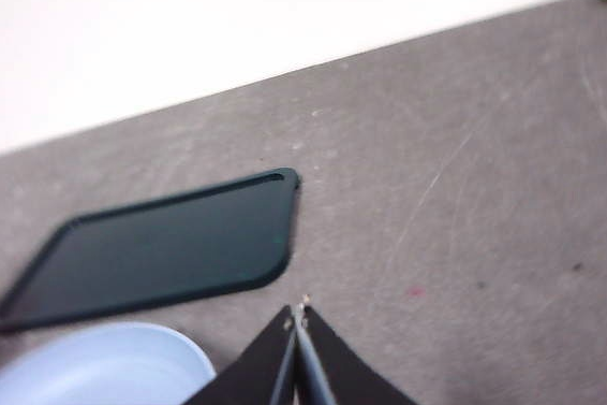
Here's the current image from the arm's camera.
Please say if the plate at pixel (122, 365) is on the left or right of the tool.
Left, that's it.
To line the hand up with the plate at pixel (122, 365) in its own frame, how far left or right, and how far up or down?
You'd move 11.4 centimeters to the left and 12.8 centimeters down.
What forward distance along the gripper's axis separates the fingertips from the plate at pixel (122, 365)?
15.7 centimeters ahead.
